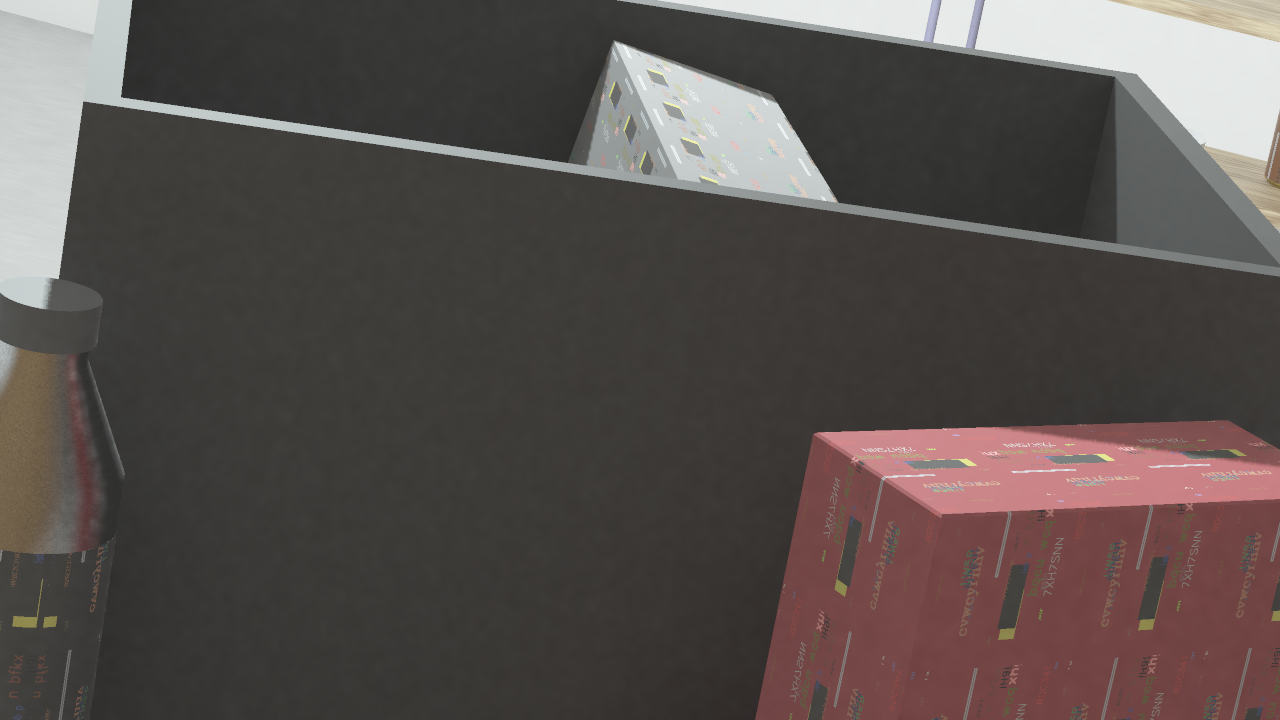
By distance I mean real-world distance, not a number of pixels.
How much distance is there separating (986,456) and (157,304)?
0.824ft

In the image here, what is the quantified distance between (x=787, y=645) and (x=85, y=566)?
0.203 metres

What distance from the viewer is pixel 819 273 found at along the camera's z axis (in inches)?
45.20

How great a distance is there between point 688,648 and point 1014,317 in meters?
0.145

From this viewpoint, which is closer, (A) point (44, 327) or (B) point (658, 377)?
(A) point (44, 327)

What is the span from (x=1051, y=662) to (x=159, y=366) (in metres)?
0.281

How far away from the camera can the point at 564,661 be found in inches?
46.46

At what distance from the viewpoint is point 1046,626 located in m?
1.057

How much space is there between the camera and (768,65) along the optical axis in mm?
1384

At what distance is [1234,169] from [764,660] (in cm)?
213.4

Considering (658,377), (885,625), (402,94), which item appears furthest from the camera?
(402,94)

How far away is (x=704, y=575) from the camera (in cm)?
117.6

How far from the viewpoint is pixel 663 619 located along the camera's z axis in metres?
1.179

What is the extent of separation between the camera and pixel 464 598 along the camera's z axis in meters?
1.170

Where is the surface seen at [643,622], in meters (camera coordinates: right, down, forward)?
(0.001, 0.081, 1.179)

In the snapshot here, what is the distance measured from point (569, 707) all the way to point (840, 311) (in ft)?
0.498

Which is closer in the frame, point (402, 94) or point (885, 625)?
point (885, 625)

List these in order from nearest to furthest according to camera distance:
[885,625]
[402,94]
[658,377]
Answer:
[885,625]
[658,377]
[402,94]

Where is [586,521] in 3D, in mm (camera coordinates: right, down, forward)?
(-16, 50, 1166)

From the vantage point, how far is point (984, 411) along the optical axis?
116.8cm

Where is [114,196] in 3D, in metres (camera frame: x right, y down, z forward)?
(-0.155, -0.048, 1.119)

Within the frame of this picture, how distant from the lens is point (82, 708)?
1.116m

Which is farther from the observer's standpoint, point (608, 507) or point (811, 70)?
point (811, 70)
